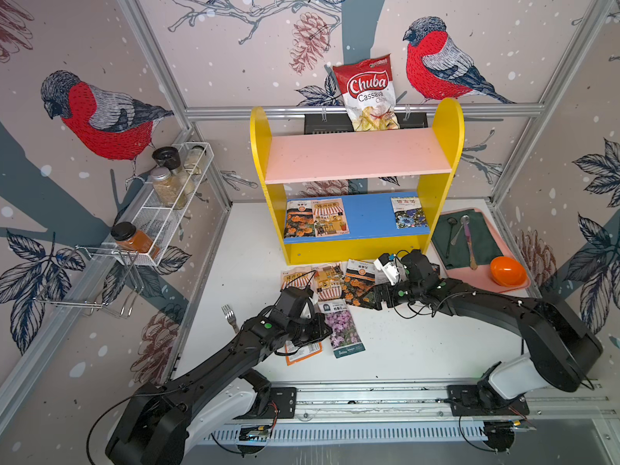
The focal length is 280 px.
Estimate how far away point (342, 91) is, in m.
0.85
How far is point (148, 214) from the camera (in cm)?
75.3
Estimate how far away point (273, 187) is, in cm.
73.2
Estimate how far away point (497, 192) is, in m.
1.23
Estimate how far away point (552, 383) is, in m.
0.46
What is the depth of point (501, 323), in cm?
52.7
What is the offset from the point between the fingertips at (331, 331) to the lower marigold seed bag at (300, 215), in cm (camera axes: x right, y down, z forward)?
-12.1, -34.2, 17.3
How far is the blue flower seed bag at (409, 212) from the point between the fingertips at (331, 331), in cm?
47.6
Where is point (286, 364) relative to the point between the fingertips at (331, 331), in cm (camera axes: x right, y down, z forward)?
-13.0, 9.4, -0.4
